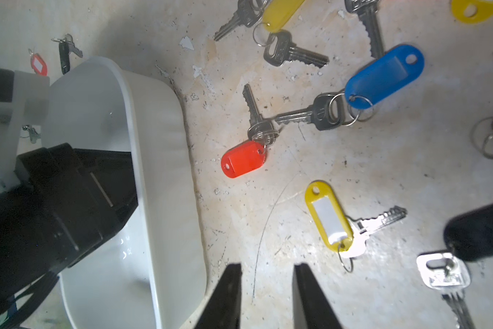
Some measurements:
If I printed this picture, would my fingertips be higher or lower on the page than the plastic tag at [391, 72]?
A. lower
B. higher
A
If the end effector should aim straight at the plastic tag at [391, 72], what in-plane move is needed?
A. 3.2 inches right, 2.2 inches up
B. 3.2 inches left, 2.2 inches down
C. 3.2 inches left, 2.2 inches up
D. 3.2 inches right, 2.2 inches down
A
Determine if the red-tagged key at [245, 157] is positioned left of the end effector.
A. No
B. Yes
B
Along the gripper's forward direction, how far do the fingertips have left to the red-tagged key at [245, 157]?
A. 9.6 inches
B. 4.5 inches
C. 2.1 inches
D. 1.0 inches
B
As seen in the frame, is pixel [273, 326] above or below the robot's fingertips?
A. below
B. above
A
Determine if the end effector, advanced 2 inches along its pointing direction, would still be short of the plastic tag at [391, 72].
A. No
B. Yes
B
